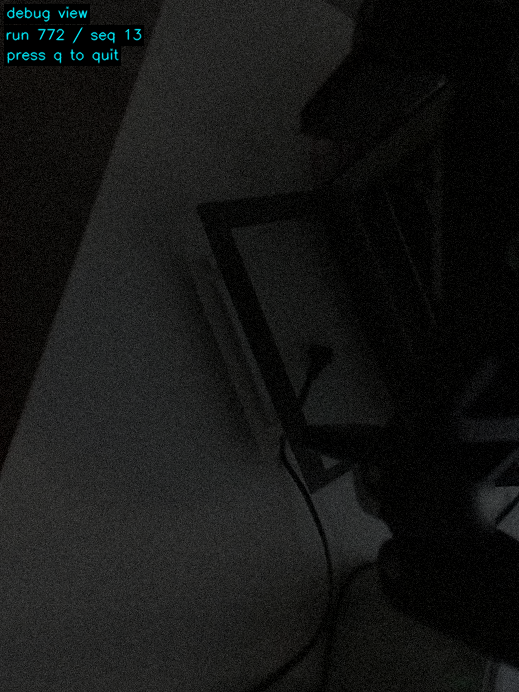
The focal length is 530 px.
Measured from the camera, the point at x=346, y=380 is 57.1 cm away.
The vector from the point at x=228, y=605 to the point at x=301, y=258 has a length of 35.4 cm.
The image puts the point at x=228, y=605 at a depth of 45.5 cm.
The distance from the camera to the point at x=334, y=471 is 49.2 cm.
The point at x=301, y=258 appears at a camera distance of 57.7 cm.
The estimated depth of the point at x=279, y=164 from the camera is 57.3 cm.
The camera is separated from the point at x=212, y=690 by 42.8 cm.
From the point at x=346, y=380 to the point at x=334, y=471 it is 11.5 cm.
